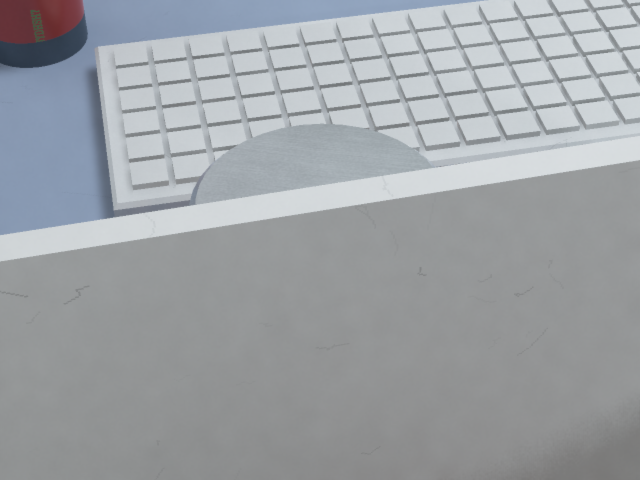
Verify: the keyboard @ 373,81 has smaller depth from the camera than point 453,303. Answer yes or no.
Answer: No.
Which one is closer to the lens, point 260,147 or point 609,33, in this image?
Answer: Looks like point 260,147.
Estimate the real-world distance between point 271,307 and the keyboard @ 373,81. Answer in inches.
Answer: Somewhere around 15.2 inches.
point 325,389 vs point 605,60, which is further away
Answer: Probably point 605,60.
